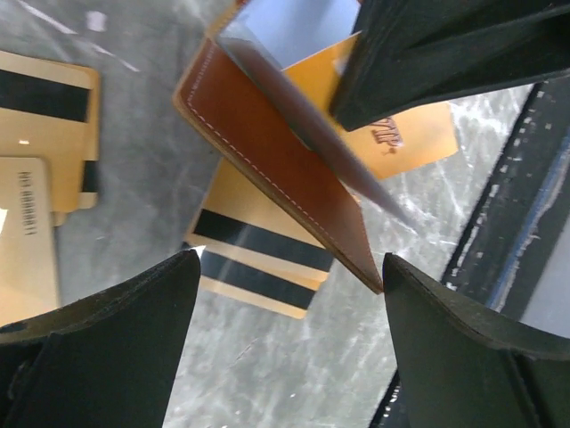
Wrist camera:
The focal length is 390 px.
Taking the surface at x=354, y=238 as the reference, how far behind it is the surface at x=337, y=297 in depth in mm? Answer: 87
Which sits closer to the camera, the surface at x=515, y=253 or the surface at x=458, y=325, in this frame? Answer: surface at x=458, y=325
Is the surface at x=419, y=18 out past 160mm from the camera? Answer: no
Camera distance of the surface at x=402, y=401 in mm? Answer: 287
